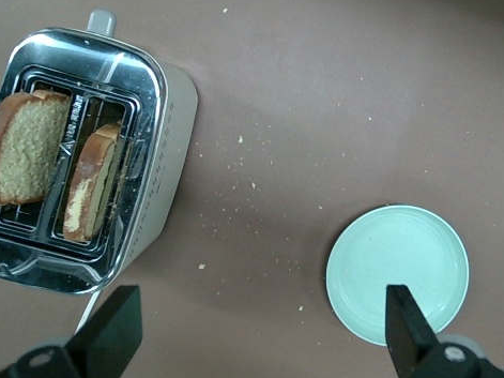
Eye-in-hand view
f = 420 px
(1) Would the toaster survive a crop that discards everything to the right of the gripper?
Solution: yes
(2) Facing the same way as the lens, would the toaster be off to your right or left?
Solution: left
